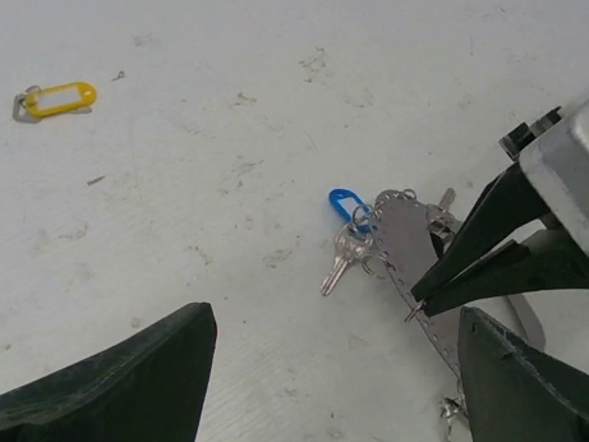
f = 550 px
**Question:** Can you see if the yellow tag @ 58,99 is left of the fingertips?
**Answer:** Yes

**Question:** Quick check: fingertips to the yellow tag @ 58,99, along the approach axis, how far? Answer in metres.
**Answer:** Approximately 0.259 m

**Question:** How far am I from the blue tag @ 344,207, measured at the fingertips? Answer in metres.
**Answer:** Approximately 0.258 m

